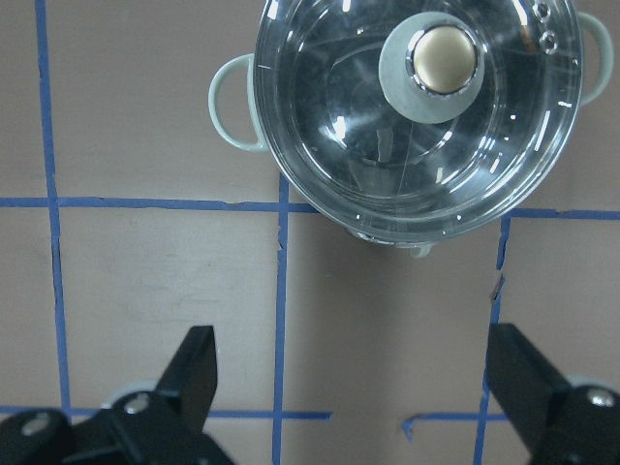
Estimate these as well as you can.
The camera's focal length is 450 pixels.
delta to the lid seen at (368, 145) (gripper frame): Right: 3.0cm, up: 6.1cm, forward: 29.5cm
